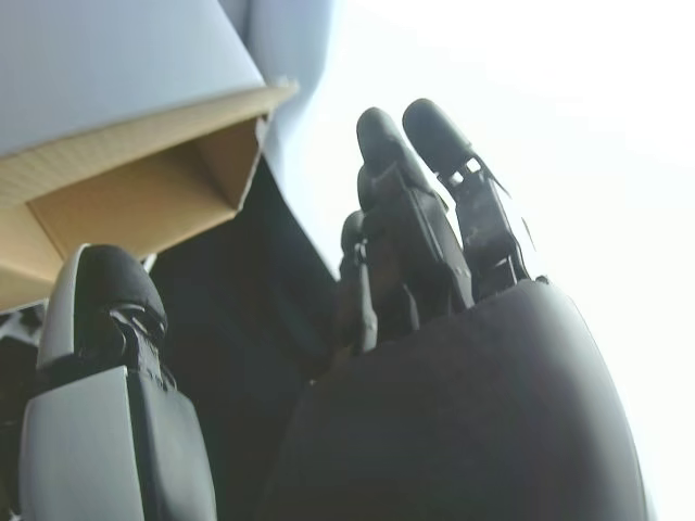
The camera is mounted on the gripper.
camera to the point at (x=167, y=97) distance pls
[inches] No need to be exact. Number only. 6
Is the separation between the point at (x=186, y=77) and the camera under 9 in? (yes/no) yes
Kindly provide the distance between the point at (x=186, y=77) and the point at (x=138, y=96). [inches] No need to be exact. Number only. 1
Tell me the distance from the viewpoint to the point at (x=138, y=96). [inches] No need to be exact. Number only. 6
